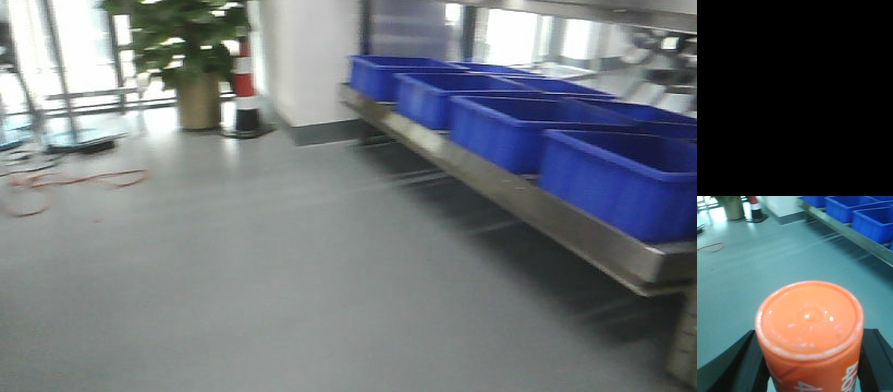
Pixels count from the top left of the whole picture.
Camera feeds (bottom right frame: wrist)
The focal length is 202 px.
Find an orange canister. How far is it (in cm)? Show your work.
Position in the image: (809, 318)
Endpoints: (757, 336), (862, 336)
Size in pixels = 862 − 757 = 105 px
Actual size ≈ 4.8 cm
Distance from the camera = focal length × actual size ÷ size in pixels = 202 × 4.8 ÷ 105 = 9.2 cm
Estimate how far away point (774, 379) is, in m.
0.10
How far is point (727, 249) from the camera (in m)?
2.24
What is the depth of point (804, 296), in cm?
10.8
